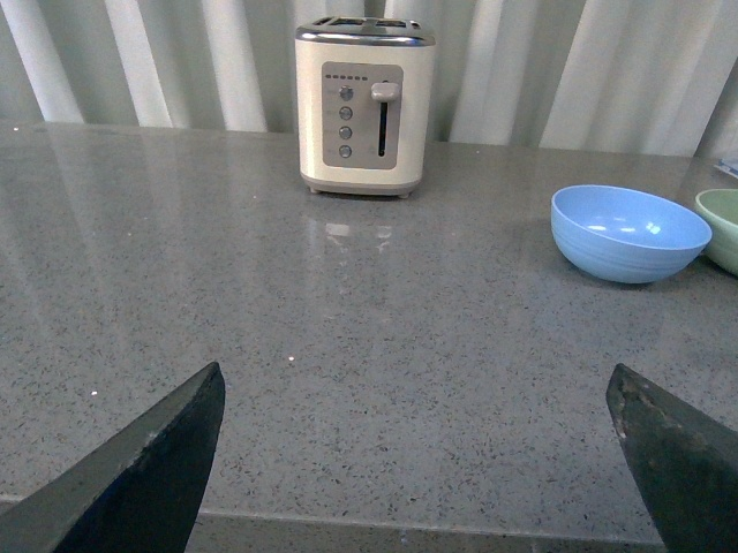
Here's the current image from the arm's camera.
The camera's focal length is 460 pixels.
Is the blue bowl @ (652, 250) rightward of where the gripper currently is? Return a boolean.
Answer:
true
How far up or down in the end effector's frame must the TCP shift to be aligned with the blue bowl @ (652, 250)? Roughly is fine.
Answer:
3 inches down
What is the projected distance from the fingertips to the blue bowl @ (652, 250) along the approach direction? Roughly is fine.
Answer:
10 inches
